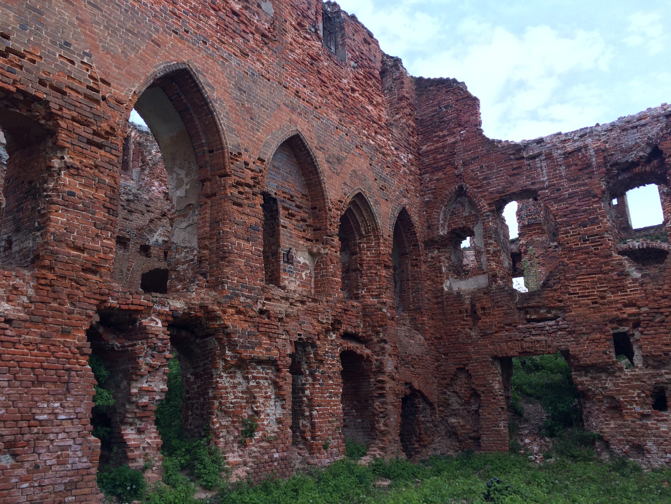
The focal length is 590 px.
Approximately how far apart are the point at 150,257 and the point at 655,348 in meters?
10.8

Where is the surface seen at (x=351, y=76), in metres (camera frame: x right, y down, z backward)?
(0.35, -3.84, -12.99)

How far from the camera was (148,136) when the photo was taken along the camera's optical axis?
15695 mm

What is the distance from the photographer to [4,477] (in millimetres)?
5520

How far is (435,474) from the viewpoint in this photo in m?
11.0

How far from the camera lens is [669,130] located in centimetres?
1222

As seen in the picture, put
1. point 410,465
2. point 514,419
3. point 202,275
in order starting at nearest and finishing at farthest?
point 202,275
point 410,465
point 514,419

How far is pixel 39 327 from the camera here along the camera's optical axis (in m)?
6.08

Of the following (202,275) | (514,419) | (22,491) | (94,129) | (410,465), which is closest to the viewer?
(22,491)

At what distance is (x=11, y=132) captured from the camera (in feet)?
22.5

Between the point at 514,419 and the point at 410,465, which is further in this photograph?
the point at 514,419

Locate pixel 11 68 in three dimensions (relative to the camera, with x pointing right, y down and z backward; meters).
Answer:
(-3.43, -1.94, -6.26)

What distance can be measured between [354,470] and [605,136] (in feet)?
28.9

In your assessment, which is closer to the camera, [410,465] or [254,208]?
[254,208]

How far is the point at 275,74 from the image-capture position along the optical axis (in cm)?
1048

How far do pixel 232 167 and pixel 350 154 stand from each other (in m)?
3.86

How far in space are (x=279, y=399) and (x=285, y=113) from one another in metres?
4.93

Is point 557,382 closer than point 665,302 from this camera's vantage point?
No

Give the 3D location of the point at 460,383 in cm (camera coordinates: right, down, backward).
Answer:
(282, 296, -1330)

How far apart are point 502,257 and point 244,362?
7.44 m

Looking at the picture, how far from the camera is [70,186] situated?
6641 millimetres

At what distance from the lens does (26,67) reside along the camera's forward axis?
21.0 feet

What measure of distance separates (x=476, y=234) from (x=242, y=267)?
719 cm
